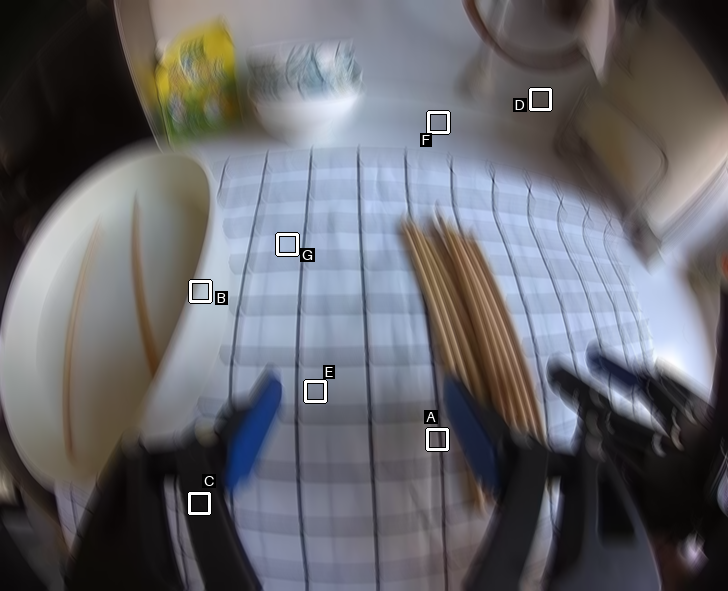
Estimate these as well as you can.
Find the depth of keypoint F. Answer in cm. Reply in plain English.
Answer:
Estimated at 35.0 centimetres.
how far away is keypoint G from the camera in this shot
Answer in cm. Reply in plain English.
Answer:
It's roughly 22.4 centimetres from the lens.
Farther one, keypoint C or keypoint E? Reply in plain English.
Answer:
Keypoint E.
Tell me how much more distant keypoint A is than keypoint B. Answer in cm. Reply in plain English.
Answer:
Just about 5.1 centimetres.
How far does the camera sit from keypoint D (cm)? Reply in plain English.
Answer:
It's 29.9 centimetres away.
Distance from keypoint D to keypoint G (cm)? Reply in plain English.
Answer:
I get 47.3 centimetres.
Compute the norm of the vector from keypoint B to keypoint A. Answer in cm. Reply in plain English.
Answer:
Somewhere around 16.6 centimetres.
